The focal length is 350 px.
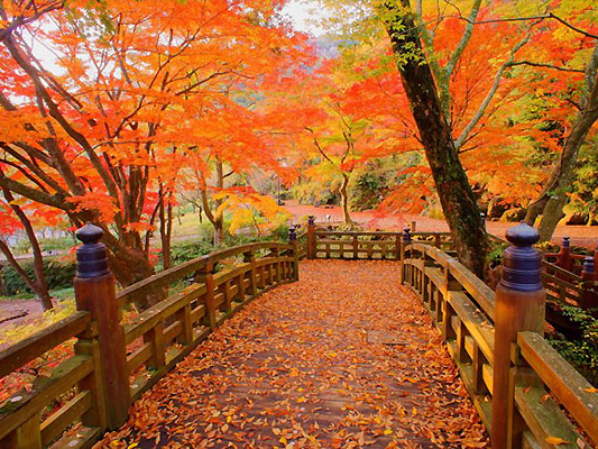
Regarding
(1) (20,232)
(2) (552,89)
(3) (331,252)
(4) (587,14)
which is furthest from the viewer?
(1) (20,232)

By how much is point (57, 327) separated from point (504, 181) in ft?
37.5

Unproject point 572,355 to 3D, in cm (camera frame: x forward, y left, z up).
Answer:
(555, -436, -208)

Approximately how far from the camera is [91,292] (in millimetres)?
2615

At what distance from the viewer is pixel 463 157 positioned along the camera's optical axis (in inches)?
340

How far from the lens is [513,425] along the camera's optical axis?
205 centimetres

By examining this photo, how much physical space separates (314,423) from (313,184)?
21597mm

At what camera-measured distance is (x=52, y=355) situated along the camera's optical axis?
5.71 m

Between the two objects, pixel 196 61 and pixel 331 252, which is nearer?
pixel 196 61

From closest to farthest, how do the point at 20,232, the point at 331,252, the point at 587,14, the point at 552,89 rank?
the point at 587,14 → the point at 552,89 → the point at 331,252 → the point at 20,232

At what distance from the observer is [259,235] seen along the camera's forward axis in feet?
56.5

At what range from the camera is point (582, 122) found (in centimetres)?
522

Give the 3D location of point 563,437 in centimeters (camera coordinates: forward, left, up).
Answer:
(162, -123, -99)

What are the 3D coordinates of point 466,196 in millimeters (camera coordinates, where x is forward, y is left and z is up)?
(5295, -2525, 416)

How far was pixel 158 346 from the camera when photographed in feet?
11.4

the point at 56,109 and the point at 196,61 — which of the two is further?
the point at 196,61

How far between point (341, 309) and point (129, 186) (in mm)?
4905

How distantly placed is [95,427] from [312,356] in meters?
2.25

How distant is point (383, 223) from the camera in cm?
2209

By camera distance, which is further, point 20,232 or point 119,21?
point 20,232

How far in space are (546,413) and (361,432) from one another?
135cm

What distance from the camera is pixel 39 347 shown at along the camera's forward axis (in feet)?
7.27

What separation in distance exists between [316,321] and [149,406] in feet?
9.60
